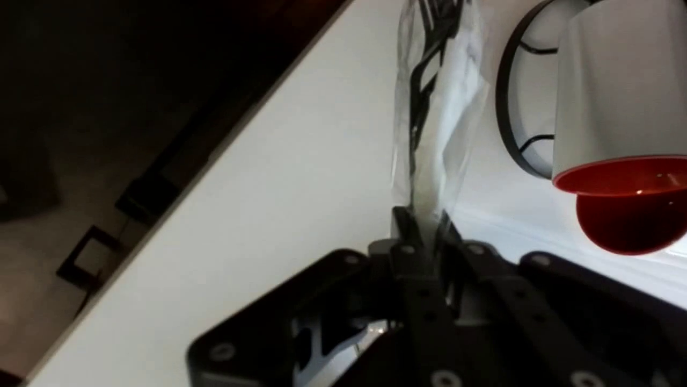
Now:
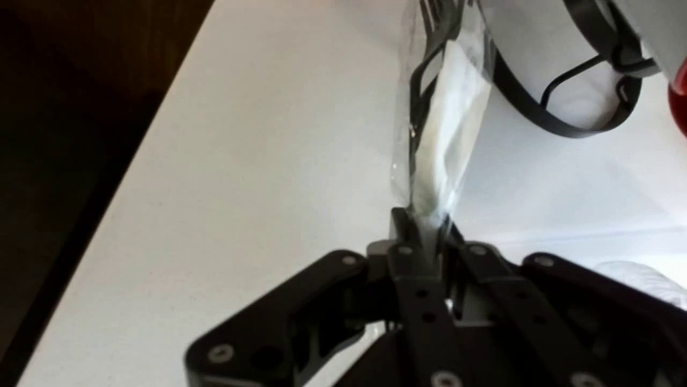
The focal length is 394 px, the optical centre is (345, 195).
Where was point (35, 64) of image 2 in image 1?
out of view
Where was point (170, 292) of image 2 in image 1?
[259, 183]
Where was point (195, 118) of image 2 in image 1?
[302, 93]
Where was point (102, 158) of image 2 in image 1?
[183, 20]
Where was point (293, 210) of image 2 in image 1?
[335, 163]
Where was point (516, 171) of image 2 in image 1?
[483, 186]
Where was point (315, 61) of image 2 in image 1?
[383, 75]
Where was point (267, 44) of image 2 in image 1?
[358, 57]
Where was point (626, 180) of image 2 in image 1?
[562, 219]
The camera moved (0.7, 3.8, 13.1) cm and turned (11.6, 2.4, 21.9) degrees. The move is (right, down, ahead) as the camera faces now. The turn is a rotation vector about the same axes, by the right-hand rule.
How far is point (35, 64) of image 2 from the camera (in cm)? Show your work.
In image 1: out of view, so can't triangulate
Estimated depth ≈ 72.3 cm
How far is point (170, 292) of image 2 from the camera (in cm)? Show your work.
In image 1: (259, 183)
Lens distortion: small
Corrected for the turn = (259, 183) rotated by (-11.6, -2.4, -21.9) degrees = (257, 299)
Shift in x = 257 − 170 = 87 px
Pixels from centre = 257 − 345 = -88 px
Depth = (focal length × move right − pixels from centre × move ahead) / shift = (394 × 0.7 − (-88) × 13.1) / 87 = (275.8 − (-1152.8)) / 87 = 1428.6 / 87 = 16.4 cm
